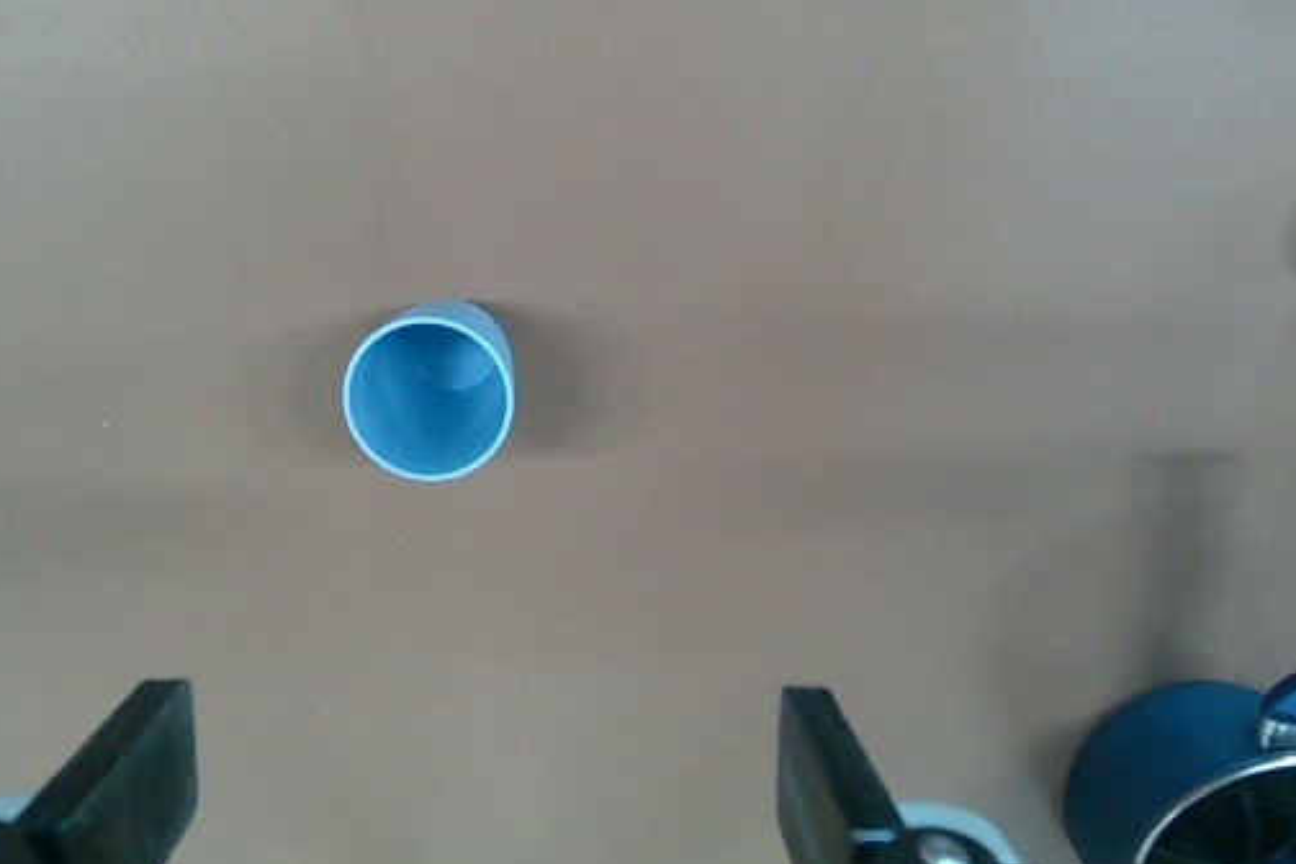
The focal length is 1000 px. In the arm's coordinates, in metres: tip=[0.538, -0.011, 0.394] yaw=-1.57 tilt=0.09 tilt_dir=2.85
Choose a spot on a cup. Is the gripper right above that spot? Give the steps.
Cup: at (433, 376)
Where the gripper would land: (554, 311)
Offset right in the picture: about -0.068 m
Offset up in the picture: about -0.037 m
Picture right, in the arm's axes = (cos(yaw), sin(yaw)) = (cos(-1.57), sin(-1.57)) = (0.001, -1.000)
Picture up, in the arm's axes = (-sin(yaw), cos(yaw)) = (1.000, 0.001)
Move = offset right * picture right + offset up * picture up = -0.068 * (0.001, -1.000) + (-0.037) * (1.000, 0.001) = (-0.037, 0.068) m
New position = tip + move = (0.538, -0.011) + (-0.037, 0.068) = (0.501, 0.057) m
Length of the move = sqrt((-0.037)^2 + 0.068^2) = 0.077 m
Lined up (within 0.02 m)? 0.077 >= 0.02, so no
